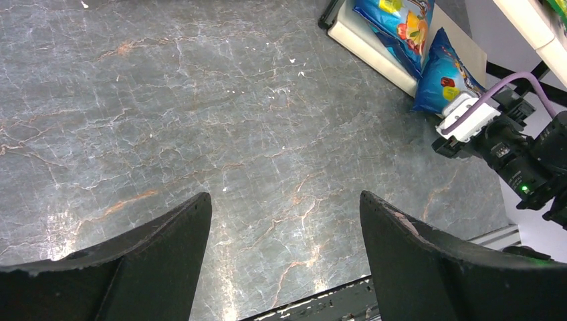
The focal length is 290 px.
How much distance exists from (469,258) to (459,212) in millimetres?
652

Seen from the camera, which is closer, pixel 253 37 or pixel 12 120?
pixel 12 120

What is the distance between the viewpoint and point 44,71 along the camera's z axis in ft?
0.939

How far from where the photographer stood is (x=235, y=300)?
351mm

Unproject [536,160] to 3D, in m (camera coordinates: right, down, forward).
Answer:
(0.323, -0.002, 0.371)

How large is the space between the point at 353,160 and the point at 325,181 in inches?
2.78

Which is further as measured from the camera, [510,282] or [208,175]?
[208,175]

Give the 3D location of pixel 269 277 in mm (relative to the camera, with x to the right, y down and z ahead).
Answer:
(-25, 152, 377)

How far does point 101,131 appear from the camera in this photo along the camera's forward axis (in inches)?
11.98

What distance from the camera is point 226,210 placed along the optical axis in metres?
0.361

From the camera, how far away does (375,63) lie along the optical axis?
0.525 metres

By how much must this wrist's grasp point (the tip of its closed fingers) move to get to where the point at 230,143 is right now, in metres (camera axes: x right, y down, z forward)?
(-0.073, -0.042, 0.227)

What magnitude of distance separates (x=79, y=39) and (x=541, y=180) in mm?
574

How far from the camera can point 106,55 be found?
316 mm

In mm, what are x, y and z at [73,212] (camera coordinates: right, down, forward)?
(-211, 51, 282)

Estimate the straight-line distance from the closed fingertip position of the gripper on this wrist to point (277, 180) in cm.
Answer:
25.6

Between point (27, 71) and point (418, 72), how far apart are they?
1.866 feet

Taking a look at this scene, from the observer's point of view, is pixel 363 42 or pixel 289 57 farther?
pixel 363 42

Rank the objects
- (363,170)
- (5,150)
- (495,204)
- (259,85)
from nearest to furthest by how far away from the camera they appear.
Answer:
(5,150)
(259,85)
(363,170)
(495,204)

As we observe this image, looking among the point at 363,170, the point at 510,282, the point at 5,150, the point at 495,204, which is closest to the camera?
the point at 510,282

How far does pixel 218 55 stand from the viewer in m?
0.386

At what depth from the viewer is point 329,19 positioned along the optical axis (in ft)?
1.547

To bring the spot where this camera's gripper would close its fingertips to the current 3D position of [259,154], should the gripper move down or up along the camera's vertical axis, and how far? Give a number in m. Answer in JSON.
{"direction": "up", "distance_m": 0.029}

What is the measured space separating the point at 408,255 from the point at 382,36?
0.512 meters

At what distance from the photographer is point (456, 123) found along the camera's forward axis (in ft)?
1.321

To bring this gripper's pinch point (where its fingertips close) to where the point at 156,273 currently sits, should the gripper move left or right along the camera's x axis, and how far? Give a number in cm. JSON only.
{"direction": "left", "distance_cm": 3.8}

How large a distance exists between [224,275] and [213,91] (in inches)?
9.06
